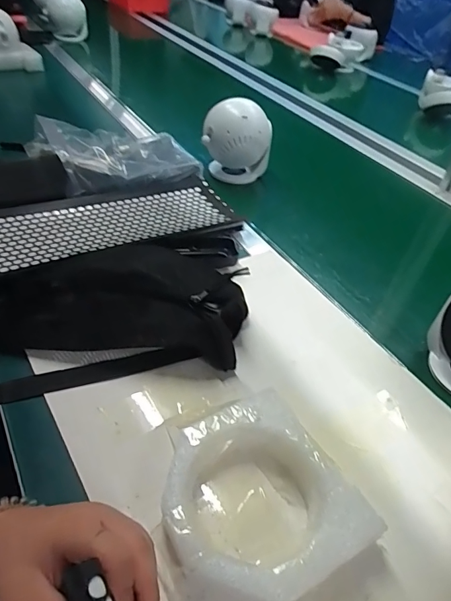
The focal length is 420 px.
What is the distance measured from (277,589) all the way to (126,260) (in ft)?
1.124

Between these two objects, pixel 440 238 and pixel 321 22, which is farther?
pixel 321 22

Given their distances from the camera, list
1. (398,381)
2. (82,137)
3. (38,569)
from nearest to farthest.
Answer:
(38,569)
(398,381)
(82,137)

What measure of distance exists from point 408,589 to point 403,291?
2.211 ft

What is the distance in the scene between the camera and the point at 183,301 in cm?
45.1

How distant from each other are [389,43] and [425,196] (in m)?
2.103

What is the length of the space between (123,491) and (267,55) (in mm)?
1902

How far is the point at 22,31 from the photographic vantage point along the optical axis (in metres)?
1.514

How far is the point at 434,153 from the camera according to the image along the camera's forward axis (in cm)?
116.5

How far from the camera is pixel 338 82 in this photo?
140.5 cm

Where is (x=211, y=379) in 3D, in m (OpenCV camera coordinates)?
(-0.015, 0.083, 0.442)

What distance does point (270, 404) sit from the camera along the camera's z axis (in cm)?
38.1

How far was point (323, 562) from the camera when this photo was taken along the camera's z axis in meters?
0.290

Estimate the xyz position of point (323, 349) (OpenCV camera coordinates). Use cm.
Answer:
(11.6, 5.8, 49.0)

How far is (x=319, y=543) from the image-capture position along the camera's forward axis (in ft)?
0.981

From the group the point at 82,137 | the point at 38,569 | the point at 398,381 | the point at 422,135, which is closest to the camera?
the point at 38,569

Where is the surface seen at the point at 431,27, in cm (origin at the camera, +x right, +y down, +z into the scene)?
(105.9, -140.2, 213.4)

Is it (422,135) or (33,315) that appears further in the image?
(422,135)

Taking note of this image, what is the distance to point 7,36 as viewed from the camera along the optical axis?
1194mm

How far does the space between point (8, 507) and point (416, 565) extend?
31.3 cm

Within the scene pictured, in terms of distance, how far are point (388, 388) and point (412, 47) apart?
2.497 metres

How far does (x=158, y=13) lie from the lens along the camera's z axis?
214.1cm

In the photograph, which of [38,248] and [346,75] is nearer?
[38,248]
